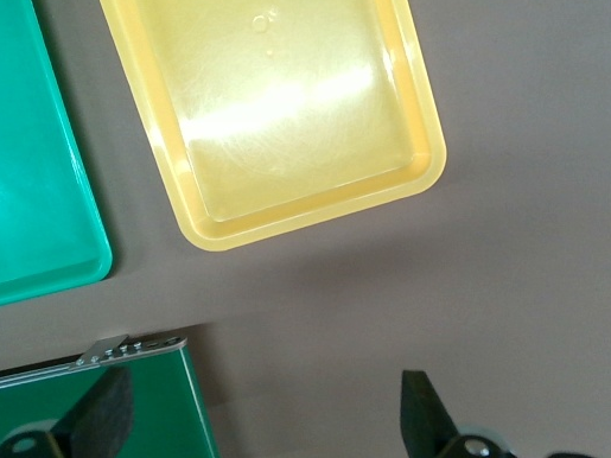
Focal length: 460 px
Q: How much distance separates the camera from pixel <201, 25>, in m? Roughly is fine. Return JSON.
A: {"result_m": 0.43}
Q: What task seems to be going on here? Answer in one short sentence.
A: The gripper seems to be over a work surface with empty trays, perhaps for a sorting or pick-and-place task.
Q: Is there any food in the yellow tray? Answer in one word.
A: No
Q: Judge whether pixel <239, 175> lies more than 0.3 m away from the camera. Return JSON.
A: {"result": true}
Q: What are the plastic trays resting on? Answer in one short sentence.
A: The trays are resting on a plain grey surface.
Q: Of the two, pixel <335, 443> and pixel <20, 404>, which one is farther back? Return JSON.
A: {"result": "pixel <335, 443>"}
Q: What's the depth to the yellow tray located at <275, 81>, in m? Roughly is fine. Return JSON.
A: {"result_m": 0.44}
